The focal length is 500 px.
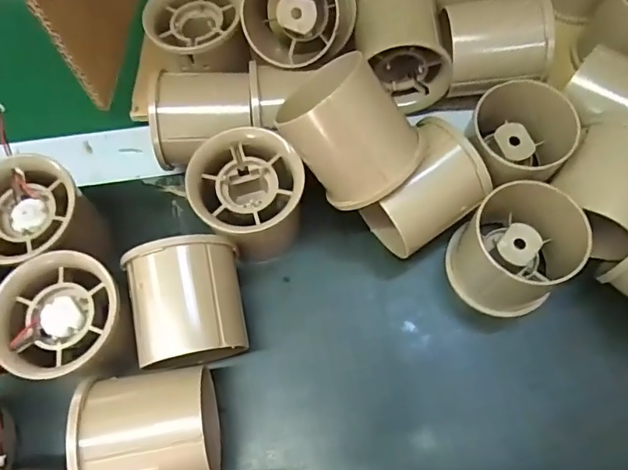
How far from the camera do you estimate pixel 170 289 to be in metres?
0.230

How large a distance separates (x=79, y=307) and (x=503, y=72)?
0.243 meters

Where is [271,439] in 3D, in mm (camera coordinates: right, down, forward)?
(-22, 108, 265)

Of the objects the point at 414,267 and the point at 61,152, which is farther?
the point at 61,152

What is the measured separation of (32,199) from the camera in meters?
0.249

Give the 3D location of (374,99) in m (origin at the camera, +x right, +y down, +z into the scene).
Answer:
(0.027, -0.061, 0.226)

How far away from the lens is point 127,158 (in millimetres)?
310

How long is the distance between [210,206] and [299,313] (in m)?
0.080

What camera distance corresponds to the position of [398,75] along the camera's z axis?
0.293m

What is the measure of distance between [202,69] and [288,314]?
145mm

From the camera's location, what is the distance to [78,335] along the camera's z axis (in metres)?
0.222

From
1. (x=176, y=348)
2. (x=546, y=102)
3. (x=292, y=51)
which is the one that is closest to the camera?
(x=176, y=348)

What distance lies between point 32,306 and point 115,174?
0.103 metres

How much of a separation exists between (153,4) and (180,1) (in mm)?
16

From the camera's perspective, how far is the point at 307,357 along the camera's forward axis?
0.278 meters

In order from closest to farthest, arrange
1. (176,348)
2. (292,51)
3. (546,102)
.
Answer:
1. (176,348)
2. (546,102)
3. (292,51)

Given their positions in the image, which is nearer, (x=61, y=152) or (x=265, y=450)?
(x=265, y=450)

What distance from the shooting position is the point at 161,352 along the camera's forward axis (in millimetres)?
221

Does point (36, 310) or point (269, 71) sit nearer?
point (36, 310)

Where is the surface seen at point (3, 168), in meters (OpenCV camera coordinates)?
(-0.152, -0.033, 0.245)

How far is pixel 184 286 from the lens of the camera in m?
0.231

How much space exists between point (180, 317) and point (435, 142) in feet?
0.469

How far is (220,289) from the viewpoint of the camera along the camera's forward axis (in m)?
0.227
